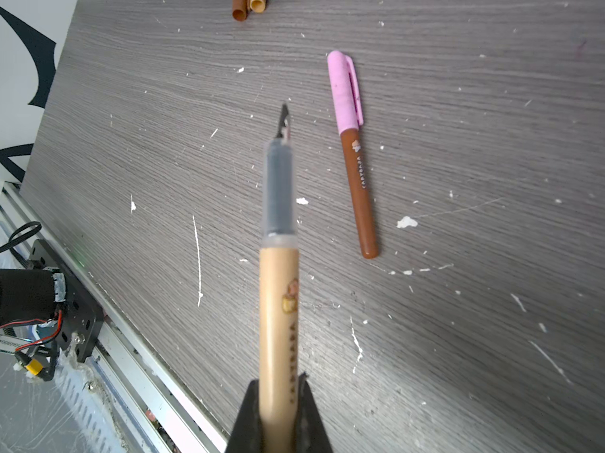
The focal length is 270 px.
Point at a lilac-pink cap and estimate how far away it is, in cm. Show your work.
Location: (348, 113)
Endpoints: (338, 51), (351, 128)
Span in pixels = sqrt((351 - 338)^2 + (128 - 51)^2) = 78 px
Real span ≈ 5.5 cm
Distance from the camera = focal length * real span / span in pixels = 270 * 5.5 / 78 = 19.0 cm
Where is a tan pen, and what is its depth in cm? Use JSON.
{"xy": [279, 387], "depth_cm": 8.0}
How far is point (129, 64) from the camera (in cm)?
33.7
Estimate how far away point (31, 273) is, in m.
0.32
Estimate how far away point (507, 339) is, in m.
0.14
